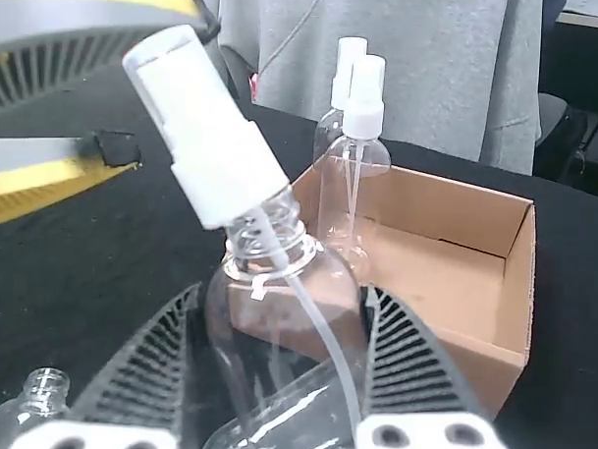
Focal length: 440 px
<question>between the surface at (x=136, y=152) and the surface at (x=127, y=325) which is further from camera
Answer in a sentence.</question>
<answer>Of the surface at (x=136, y=152) and the surface at (x=127, y=325), the one sitting further away is the surface at (x=127, y=325).</answer>
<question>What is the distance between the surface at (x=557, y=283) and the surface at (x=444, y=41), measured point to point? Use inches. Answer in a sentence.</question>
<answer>The straight-line distance between the surface at (x=557, y=283) and the surface at (x=444, y=41) is 13.8 inches.</answer>
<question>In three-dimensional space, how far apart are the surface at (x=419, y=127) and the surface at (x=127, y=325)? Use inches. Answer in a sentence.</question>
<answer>Taking depth into account, the surface at (x=419, y=127) and the surface at (x=127, y=325) are 17.6 inches apart.</answer>
